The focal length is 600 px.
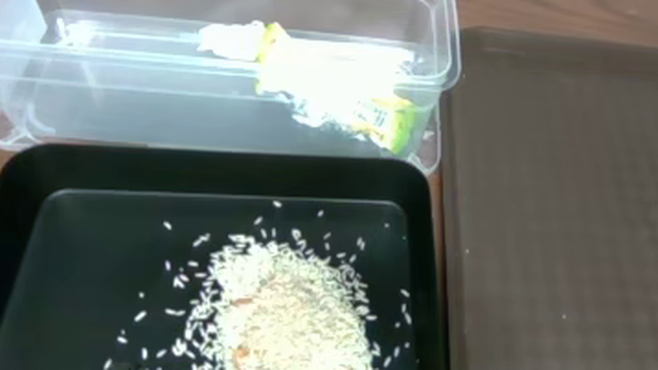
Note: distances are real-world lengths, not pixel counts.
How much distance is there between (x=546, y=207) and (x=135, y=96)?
0.989ft

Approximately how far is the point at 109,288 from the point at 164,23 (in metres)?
0.222

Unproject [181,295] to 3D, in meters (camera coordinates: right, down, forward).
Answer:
(-0.092, 0.070, 0.396)

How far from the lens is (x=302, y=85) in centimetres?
38.3

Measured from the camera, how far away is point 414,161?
0.456 meters

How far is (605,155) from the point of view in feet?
1.547

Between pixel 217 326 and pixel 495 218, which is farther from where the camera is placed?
pixel 495 218

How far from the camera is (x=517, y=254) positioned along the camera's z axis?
0.419 metres

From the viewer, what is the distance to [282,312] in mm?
389

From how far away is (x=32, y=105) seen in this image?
0.415 meters

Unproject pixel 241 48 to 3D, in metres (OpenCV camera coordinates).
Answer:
(-0.067, -0.107, 0.483)

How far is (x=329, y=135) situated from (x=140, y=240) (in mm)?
145

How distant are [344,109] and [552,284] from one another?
7.50 inches

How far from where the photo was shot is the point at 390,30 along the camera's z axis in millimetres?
496

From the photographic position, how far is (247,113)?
1.356 ft

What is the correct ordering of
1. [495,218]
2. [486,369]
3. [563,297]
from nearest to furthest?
1. [486,369]
2. [563,297]
3. [495,218]

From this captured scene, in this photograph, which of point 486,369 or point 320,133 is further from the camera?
point 320,133

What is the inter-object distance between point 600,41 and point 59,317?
1.613 ft

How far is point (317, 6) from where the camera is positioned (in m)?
0.484

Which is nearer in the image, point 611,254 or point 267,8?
point 611,254

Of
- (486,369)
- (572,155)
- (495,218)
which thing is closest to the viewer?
(486,369)

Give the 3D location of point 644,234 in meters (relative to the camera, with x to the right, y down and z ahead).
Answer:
(0.243, 0.039, 0.432)

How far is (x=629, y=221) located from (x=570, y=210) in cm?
4.8
